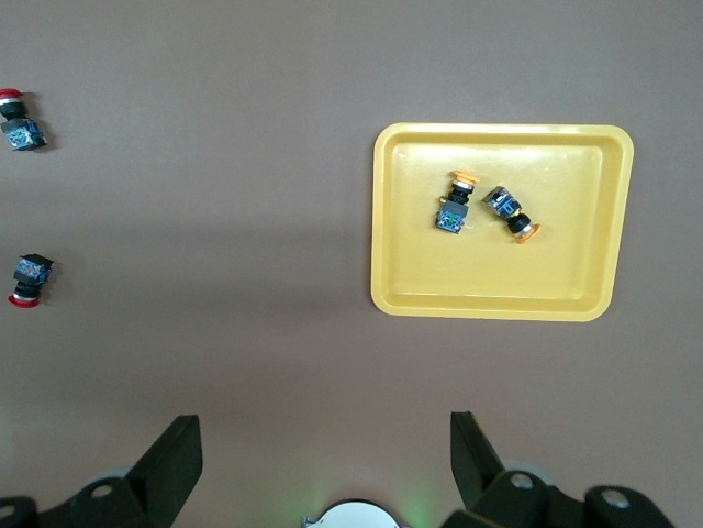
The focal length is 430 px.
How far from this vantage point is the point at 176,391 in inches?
27.39

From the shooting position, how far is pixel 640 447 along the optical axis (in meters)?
0.655

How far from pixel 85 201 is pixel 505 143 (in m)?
0.614

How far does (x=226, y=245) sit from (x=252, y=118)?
18.7 centimetres

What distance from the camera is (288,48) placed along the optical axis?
0.562 metres

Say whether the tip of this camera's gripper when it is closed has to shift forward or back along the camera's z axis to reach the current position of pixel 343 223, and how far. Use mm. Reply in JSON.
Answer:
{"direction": "forward", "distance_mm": 448}

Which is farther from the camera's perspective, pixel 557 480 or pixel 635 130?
pixel 557 480

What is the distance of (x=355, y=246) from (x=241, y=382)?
29.0 centimetres

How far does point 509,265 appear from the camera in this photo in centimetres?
60.6

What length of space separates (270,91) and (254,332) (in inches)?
13.92

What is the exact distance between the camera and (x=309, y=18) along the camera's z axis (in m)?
0.552

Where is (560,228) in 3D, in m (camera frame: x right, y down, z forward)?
(0.287, -0.052, 0.589)

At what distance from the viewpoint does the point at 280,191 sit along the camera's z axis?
608 mm

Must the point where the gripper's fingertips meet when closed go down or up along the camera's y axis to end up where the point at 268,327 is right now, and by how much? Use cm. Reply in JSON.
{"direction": "down", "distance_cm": 3.5}

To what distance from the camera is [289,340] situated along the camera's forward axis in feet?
2.163

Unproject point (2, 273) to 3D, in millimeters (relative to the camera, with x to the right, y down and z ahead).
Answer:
(-560, 12, 670)

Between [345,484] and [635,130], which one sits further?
[345,484]

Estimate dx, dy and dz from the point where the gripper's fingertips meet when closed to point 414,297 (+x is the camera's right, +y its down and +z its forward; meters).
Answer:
(0.099, -0.013, 0.459)

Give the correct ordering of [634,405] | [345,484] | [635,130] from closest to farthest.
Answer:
1. [635,130]
2. [634,405]
3. [345,484]

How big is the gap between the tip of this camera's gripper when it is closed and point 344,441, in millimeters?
576

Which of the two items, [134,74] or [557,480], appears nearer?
[134,74]

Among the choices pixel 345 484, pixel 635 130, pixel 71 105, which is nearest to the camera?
pixel 635 130

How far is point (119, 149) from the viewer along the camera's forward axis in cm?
61.0

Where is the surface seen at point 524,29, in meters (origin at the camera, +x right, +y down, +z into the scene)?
(0.216, -0.300, 0.535)

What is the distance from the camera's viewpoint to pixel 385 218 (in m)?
0.591

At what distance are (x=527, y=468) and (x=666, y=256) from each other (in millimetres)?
382

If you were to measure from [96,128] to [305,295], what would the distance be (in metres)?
0.386
